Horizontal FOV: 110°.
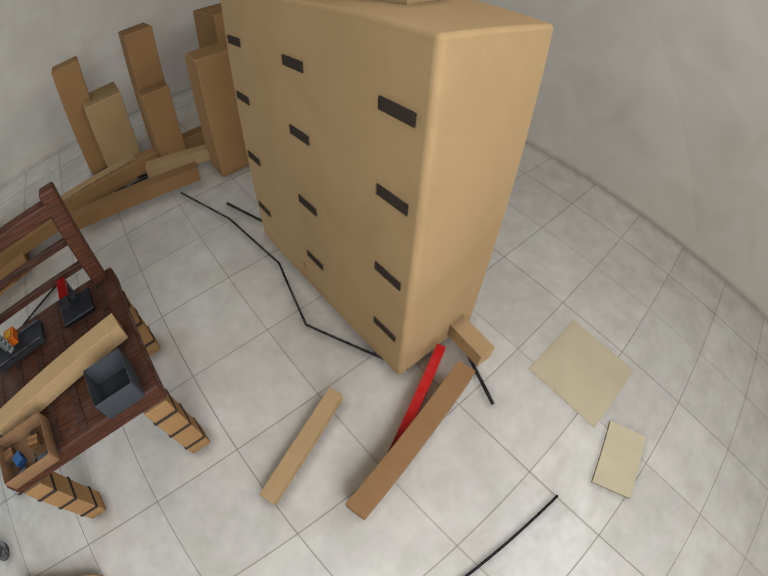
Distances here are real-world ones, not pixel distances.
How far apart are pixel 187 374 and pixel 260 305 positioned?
475mm

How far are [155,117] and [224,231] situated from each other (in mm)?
1055

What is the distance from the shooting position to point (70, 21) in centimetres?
219.1

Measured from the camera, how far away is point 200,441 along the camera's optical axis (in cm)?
133.4

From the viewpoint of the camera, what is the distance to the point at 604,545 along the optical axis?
1147mm

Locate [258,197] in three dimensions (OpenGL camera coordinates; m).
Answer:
(-0.622, 0.448, -1.882)

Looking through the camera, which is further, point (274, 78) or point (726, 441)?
point (726, 441)

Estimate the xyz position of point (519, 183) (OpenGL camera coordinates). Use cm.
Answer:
(90.9, 70.1, -251.7)

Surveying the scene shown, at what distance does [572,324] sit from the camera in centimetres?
179.7

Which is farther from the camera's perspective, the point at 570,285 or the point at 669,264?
the point at 669,264

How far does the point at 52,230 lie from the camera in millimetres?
2022

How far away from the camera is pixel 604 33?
6.225 feet

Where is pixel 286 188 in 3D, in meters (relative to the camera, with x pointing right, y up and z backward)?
(-0.389, 0.397, -1.531)

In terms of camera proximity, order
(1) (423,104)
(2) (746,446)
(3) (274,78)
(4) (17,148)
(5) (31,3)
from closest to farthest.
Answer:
1. (1) (423,104)
2. (3) (274,78)
3. (2) (746,446)
4. (5) (31,3)
5. (4) (17,148)

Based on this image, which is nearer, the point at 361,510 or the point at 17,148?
the point at 361,510

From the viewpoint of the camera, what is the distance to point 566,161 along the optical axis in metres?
2.688

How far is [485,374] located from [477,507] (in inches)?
22.28

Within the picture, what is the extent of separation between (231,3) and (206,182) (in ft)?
5.007

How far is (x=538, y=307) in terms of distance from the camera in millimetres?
1866

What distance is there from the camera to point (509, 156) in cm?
107.3

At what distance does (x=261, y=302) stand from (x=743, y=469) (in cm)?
256.1

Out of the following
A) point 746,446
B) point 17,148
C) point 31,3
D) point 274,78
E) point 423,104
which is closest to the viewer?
point 423,104

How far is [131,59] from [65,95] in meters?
0.699
